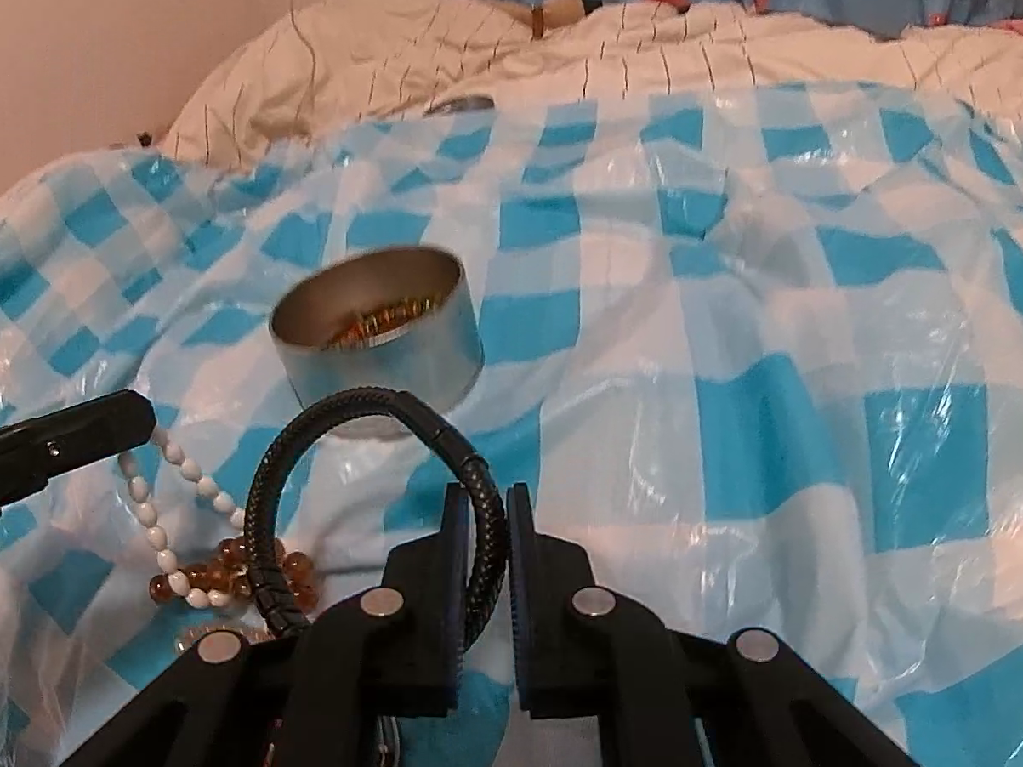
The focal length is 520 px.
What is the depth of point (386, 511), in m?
0.190
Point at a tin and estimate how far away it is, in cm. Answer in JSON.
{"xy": [383, 349], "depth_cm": 21.0}
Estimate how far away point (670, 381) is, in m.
0.184
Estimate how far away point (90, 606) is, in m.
0.186
